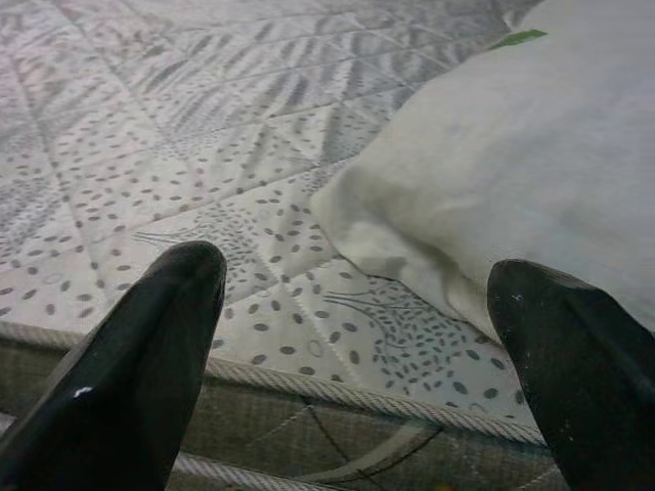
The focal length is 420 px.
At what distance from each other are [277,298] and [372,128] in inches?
9.46

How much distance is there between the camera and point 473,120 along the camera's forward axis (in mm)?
234

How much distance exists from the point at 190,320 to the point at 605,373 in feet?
0.229

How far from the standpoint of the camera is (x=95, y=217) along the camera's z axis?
0.319m

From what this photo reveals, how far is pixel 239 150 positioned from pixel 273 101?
10.6 centimetres

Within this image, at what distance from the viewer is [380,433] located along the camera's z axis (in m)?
0.228

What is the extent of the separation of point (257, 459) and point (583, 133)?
251 mm

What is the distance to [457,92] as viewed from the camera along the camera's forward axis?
25.7 cm

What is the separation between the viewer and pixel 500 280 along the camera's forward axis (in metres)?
0.097

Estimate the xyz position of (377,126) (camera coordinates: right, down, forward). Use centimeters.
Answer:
(4.9, -12.8, 44.1)

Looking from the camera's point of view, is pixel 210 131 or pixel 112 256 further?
pixel 210 131

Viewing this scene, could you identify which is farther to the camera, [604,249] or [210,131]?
[210,131]

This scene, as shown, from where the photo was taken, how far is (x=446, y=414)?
8.98 inches

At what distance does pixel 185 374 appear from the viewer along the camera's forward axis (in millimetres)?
77

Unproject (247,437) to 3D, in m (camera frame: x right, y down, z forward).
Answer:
(-0.048, 0.110, 0.240)

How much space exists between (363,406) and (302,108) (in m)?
0.335

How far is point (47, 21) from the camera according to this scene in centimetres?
61.7

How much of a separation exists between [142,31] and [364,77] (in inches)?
13.51

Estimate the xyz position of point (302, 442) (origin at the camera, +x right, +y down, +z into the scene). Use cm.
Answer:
(-1.6, 11.0, 23.4)

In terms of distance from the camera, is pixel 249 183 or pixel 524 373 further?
pixel 249 183

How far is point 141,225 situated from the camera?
1.032 ft

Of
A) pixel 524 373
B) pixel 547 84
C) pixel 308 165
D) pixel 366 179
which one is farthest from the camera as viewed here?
pixel 308 165

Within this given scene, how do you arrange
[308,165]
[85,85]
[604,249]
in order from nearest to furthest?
1. [604,249]
2. [308,165]
3. [85,85]
